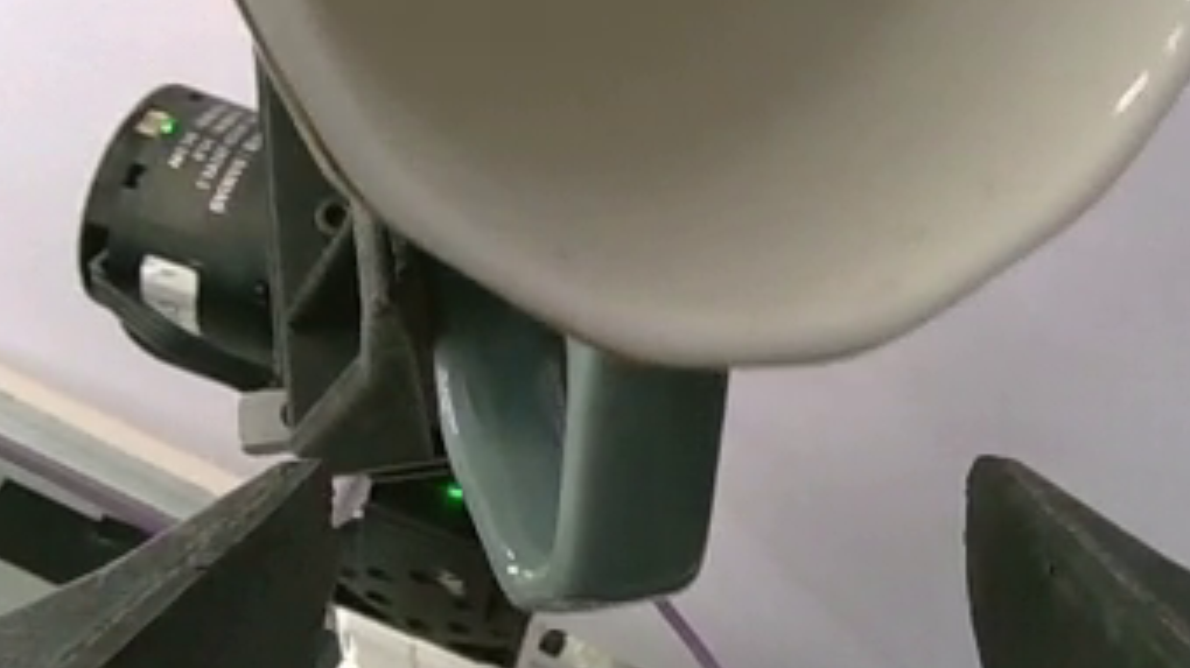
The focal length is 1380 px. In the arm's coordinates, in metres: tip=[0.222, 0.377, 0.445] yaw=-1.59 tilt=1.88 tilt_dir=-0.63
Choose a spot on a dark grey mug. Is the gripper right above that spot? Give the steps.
Dark grey mug: at (582, 452)
Going straight down, the gripper lands at: (646, 485)
Error right in the image ≈ 0.009 m, ignoring height (the point only appears left of the landing spot because of the viewpoint)
Error up in the image ≈ -0.028 m, ignoring height (the point only appears above the landing spot because of the viewpoint)
Image right, in the arm's axes = (cos(yaw), sin(yaw)) = (cos(-1.59), sin(-1.59)) = (-0.019, -1.000)
Image up, in the arm's axes = (-sin(yaw), cos(yaw)) = (1.000, -0.019)
Move = error right × image right + error up × image up = 0.009 × (-0.019, -1.000) + (-0.028) × (1.000, -0.019) = (-0.028, -0.008) m
Target = tip + move = (0.222, 0.377) + (-0.028, -0.008) = (0.194, 0.369) m
Length of the move = √((-0.028)² + (-0.008)²) = 0.029 m
Lined up (within 0.02 m)? 0.029 ≥ 0.02, so no
